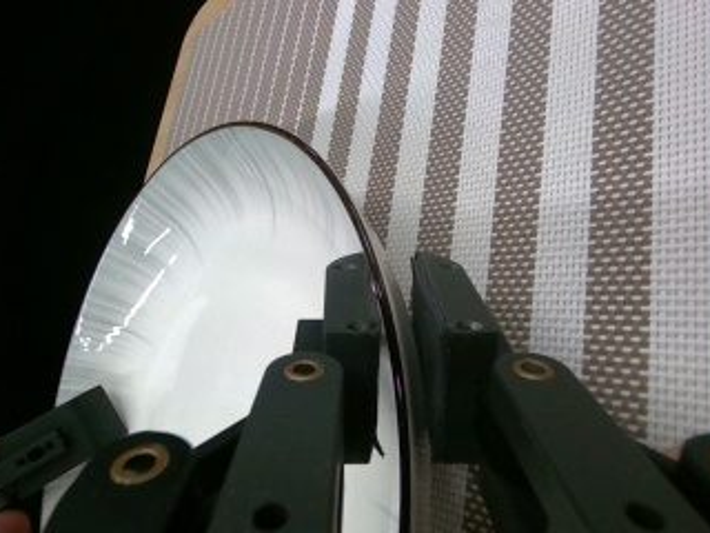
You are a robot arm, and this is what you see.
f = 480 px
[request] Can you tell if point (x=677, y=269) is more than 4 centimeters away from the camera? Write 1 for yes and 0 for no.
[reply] 1
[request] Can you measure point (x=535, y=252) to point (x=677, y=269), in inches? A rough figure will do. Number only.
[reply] 1
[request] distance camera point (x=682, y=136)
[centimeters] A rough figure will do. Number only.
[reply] 9
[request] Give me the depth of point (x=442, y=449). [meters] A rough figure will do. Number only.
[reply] 0.08
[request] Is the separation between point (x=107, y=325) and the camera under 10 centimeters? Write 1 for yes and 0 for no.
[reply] 0
